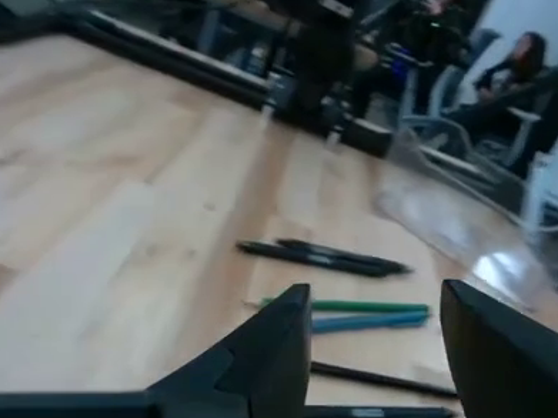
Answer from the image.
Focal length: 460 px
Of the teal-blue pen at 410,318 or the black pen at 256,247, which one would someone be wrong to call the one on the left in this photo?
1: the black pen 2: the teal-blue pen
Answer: 2
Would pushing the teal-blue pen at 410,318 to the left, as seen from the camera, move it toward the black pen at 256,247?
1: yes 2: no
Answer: 1
